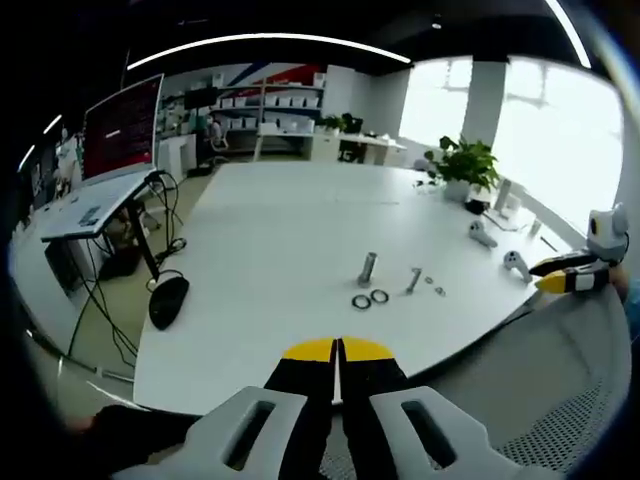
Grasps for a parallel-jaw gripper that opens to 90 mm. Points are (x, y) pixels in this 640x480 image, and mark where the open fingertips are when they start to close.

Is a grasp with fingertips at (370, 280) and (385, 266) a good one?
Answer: No

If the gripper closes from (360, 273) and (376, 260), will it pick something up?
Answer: Yes

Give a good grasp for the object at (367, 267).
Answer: [[357, 268], [380, 265]]

